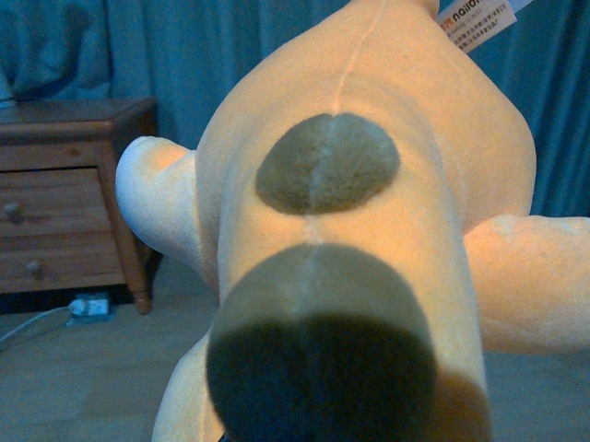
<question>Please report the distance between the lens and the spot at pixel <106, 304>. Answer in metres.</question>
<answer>0.96 metres.</answer>
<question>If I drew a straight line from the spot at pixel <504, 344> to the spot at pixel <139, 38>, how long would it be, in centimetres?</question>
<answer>111 centimetres.</answer>
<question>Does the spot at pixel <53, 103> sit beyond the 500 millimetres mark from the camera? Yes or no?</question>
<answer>Yes.</answer>
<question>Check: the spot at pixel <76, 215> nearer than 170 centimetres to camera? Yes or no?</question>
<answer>Yes.</answer>
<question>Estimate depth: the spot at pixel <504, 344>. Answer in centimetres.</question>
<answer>11 centimetres.</answer>
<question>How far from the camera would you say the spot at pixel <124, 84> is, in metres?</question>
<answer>1.01 metres.</answer>
